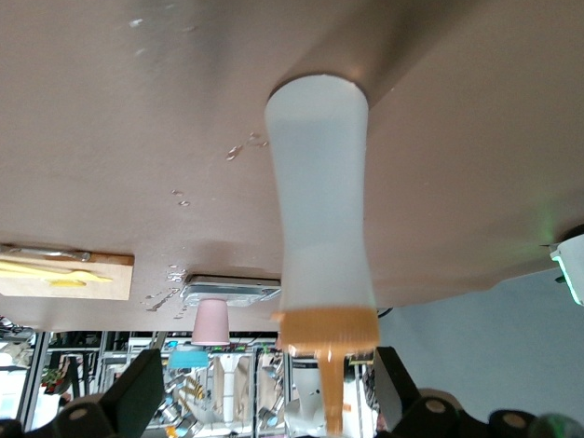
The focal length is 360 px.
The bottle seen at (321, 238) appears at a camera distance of 19.1cm.
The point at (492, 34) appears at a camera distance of 19.6cm.
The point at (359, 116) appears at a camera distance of 22.8cm.
